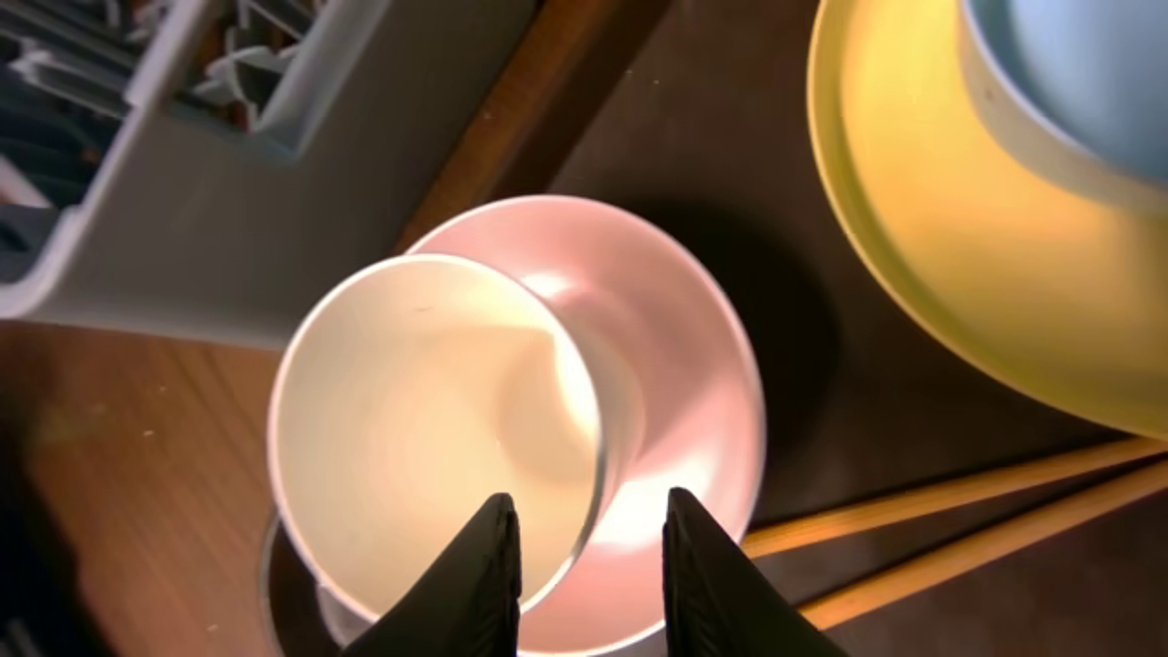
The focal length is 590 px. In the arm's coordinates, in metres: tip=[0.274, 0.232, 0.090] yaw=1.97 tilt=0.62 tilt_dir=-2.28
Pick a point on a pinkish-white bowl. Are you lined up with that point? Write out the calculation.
Pinkish-white bowl: at (692, 356)
Going straight down, the gripper lands at: (668, 473)
Error right in the image ≈ 0.009 m
Error up in the image ≈ 0.034 m
Image right, in the arm's axes = (cos(yaw), sin(yaw)) = (cos(1.97), sin(1.97)) = (-0.389, 0.921)
Image up, in the arm's axes = (-sin(yaw), cos(yaw)) = (-0.921, -0.389)
Move = error right × image right + error up × image up = 0.009 × (-0.389, 0.921) + 0.034 × (-0.921, -0.389) = (-0.035, -0.005) m
Target = tip + move = (0.274, 0.232) + (-0.035, -0.005) = (0.239, 0.227) m
Length of the move = √((-0.035)² + (-0.005)²) = 0.035 m
Lined up (within 0.02 m)? 0.035 ≥ 0.02, so no
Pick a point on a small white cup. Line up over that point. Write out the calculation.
Small white cup: at (422, 420)
Going straight down, the gripper lands at: (668, 473)
Error right in the image ≈ -0.061 m
Error up in the image ≈ 0.016 m
Image right, in the arm's axes = (cos(yaw), sin(yaw)) = (cos(1.97), sin(1.97)) = (-0.389, 0.921)
Image up, in the arm's axes = (-sin(yaw), cos(yaw)) = (-0.921, -0.389)
Move = error right × image right + error up × image up = -0.061 × (-0.389, 0.921) + 0.016 × (-0.921, -0.389) = (0.009, -0.062) m
Target = tip + move = (0.274, 0.232) + (0.009, -0.062) = (0.283, 0.170) m
Length of the move = √(0.009² + (-0.062)²) = 0.063 m
Already lined up (within 0.02 m)? 0.063 ≥ 0.02, so no
